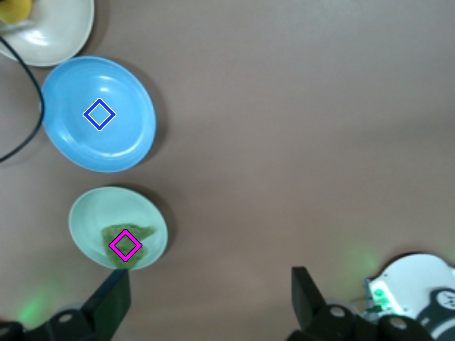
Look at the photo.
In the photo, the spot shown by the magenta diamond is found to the left of the gripper.
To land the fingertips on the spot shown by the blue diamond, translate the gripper 213 millimeters to the left, 122 millimeters up and 336 millimeters forward.
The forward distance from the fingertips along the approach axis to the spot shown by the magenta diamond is 374 millimeters.
